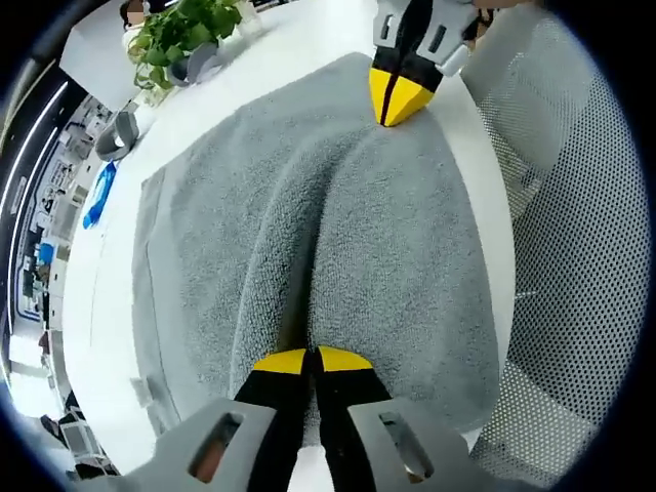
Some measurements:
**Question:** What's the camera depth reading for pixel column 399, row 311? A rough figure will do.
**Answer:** 108 mm from the camera.

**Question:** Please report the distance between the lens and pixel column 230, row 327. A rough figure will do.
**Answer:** Approximately 128 mm.

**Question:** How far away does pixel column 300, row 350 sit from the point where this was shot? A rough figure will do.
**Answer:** Estimated at 103 mm.

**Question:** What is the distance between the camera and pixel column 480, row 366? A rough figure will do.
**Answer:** It's 86 mm away.

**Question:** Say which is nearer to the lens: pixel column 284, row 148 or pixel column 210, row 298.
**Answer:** Pixel column 210, row 298, by the look of it.

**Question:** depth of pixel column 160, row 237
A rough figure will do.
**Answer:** It's about 179 mm away.

